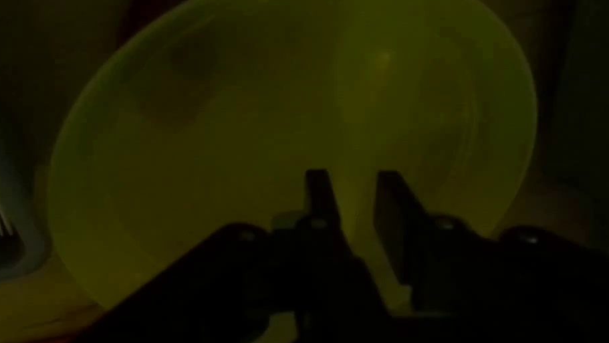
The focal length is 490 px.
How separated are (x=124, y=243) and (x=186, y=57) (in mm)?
74

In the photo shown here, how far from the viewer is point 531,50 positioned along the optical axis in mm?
201

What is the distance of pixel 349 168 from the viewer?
202 millimetres

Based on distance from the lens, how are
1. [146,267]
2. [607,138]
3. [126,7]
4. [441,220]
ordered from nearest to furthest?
[441,220] → [126,7] → [146,267] → [607,138]

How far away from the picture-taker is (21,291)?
0.724 feet

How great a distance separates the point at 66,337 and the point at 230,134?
144 millimetres

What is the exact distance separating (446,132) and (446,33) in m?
0.04

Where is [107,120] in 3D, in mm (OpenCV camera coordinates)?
(-67, -18, 162)

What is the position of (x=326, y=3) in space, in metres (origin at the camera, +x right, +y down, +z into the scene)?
(0.007, -0.056, 0.161)

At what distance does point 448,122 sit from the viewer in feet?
0.63

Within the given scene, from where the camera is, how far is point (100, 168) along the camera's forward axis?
0.548ft

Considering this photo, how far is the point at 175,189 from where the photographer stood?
0.620ft

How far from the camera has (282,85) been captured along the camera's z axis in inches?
7.01

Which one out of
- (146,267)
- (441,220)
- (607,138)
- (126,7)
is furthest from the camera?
(607,138)

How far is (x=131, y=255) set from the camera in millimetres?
184

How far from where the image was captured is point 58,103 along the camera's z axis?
0.17 metres

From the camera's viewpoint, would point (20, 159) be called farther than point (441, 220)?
Yes

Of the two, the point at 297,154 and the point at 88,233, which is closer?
the point at 88,233

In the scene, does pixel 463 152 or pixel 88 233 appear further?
pixel 463 152

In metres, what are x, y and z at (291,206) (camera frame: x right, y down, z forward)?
(-0.006, 0.015, 0.209)

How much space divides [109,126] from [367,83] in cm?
9.3

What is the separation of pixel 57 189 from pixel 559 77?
0.20m

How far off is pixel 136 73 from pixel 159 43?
13 millimetres
